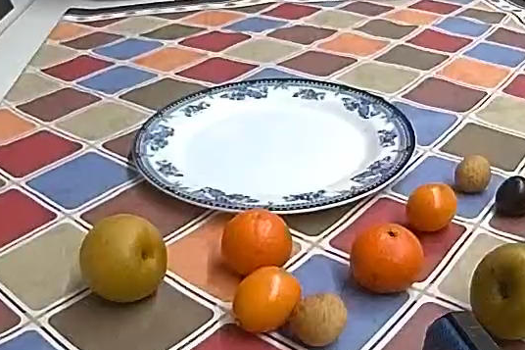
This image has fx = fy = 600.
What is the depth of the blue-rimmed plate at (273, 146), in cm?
46.6
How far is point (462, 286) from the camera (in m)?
0.30
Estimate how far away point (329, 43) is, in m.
0.68
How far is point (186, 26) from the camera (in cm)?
79.7
